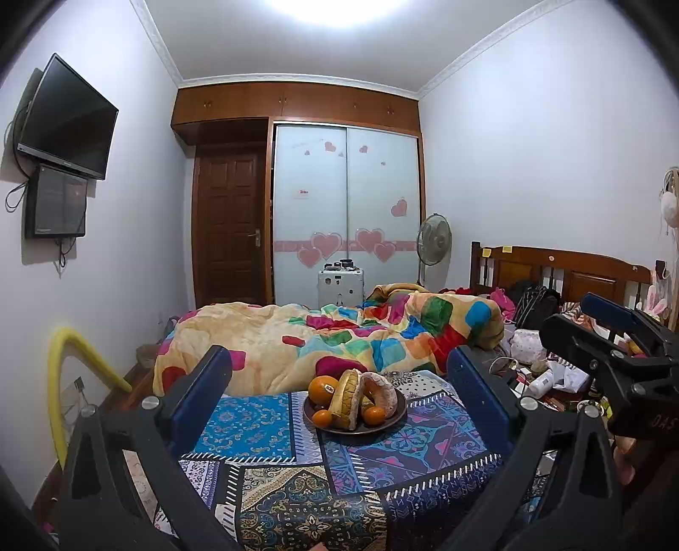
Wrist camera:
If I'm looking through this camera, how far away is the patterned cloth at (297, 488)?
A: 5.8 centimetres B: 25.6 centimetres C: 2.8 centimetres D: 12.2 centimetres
B
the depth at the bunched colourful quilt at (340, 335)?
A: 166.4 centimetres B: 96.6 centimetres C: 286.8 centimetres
B
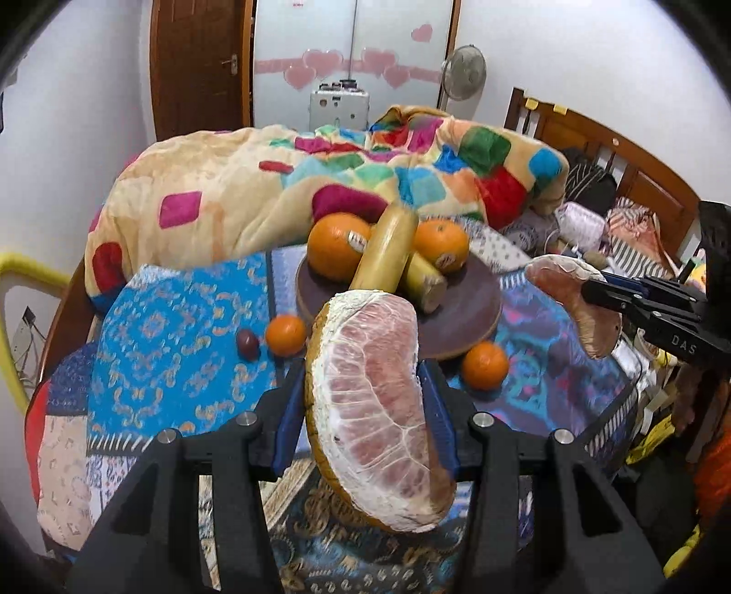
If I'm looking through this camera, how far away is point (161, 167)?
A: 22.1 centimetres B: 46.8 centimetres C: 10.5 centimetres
B
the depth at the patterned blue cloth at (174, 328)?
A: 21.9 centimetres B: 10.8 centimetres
A
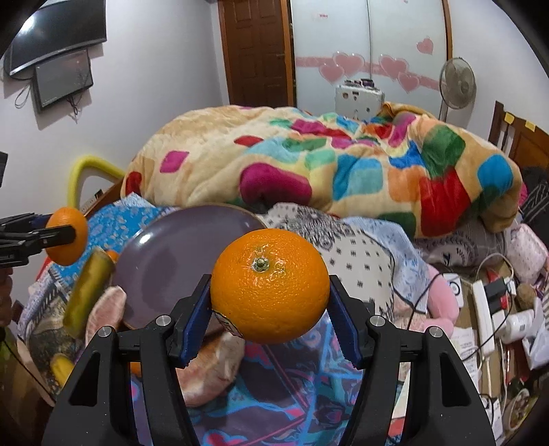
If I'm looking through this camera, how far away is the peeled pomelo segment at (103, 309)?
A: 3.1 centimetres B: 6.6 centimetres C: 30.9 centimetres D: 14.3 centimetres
D
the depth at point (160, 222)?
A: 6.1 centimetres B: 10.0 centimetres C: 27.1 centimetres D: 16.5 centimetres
C
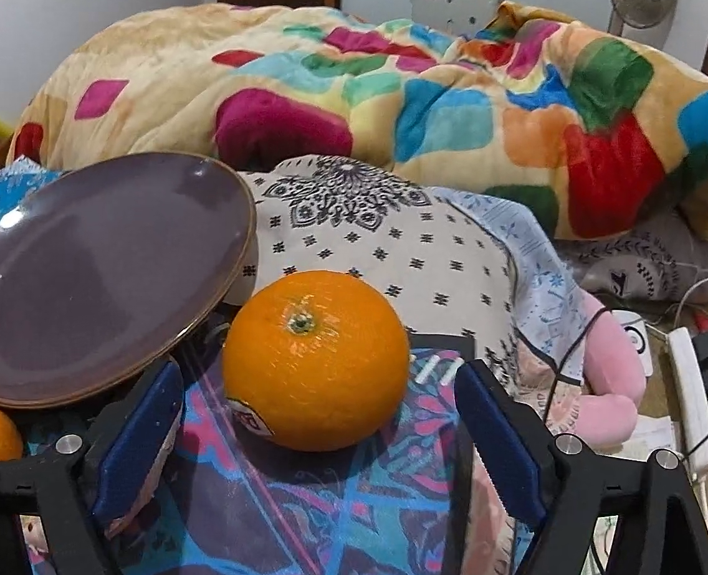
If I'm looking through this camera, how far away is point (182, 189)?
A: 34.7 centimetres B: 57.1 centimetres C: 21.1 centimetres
C
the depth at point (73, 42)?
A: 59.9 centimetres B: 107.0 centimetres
B
